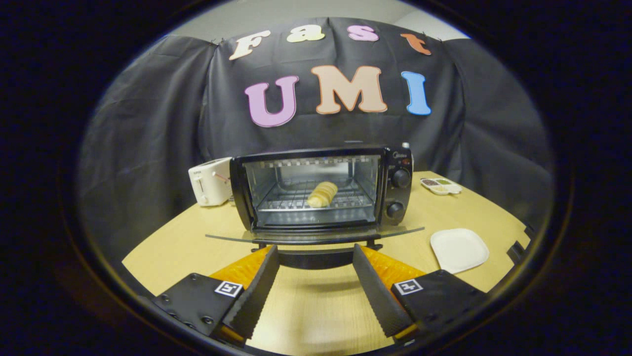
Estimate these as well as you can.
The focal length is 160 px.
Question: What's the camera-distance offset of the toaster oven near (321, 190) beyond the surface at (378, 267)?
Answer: 22.4 cm

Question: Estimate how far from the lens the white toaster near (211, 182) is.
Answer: 44.4 cm

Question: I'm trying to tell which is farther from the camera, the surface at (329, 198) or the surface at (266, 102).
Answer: the surface at (266, 102)

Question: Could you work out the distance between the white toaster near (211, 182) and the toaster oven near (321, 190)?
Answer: 37.7 cm

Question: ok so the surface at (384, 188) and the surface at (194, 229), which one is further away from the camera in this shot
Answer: the surface at (194, 229)

